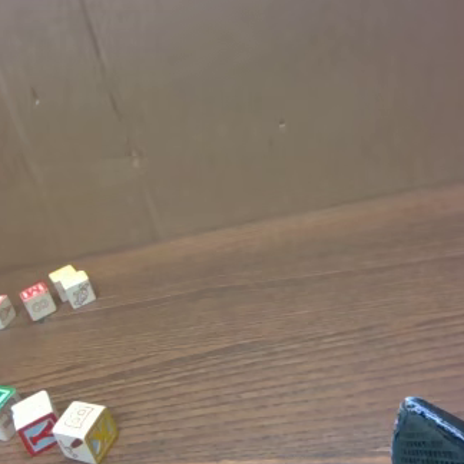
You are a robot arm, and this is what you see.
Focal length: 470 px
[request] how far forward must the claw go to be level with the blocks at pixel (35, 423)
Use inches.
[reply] 7.5
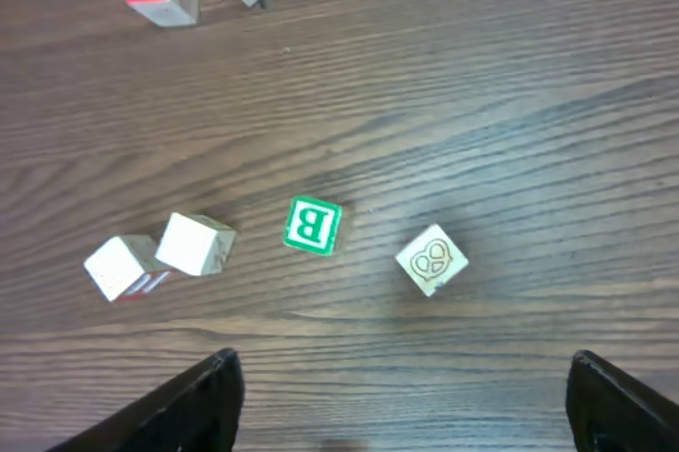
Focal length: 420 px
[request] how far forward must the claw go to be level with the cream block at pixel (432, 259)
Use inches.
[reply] 5.0
